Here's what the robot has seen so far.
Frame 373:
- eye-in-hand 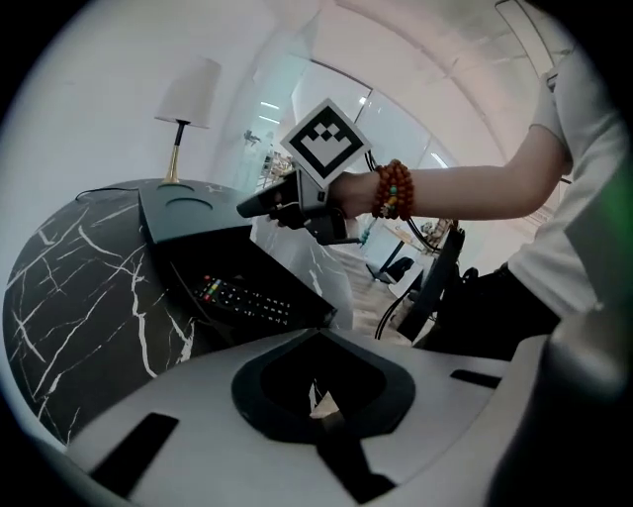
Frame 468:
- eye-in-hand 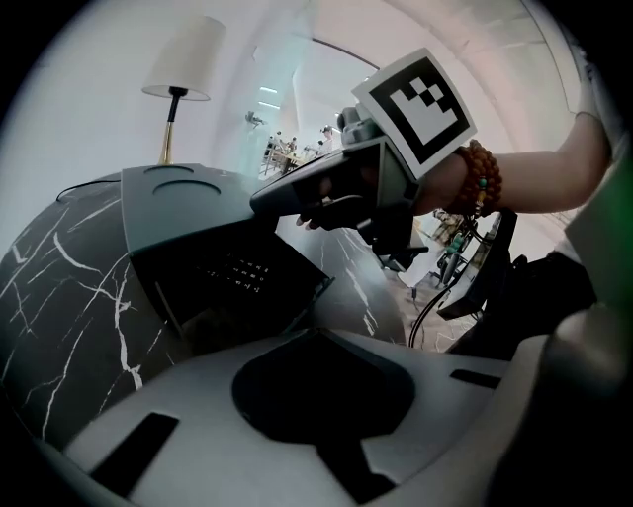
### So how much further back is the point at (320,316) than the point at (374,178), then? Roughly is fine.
Around 8 cm.

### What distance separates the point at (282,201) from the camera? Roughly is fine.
Around 12 cm.

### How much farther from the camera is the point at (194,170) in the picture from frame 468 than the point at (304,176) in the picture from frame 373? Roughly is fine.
5 cm.

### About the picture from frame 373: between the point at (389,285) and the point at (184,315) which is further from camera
The point at (389,285).

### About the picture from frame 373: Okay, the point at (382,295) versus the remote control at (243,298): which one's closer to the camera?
The remote control at (243,298).

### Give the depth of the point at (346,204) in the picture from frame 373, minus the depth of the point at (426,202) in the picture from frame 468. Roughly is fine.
6 cm.

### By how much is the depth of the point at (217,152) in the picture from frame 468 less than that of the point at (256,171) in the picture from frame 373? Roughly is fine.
78 cm.

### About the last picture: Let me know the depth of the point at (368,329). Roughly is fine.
Around 18 cm.

